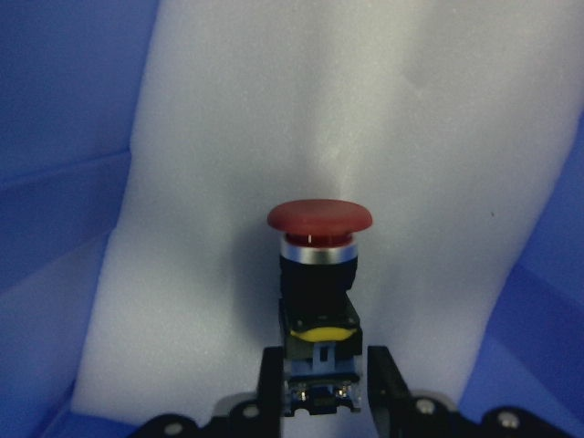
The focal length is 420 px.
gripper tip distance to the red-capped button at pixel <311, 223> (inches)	2.3
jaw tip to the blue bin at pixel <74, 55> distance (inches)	5.3
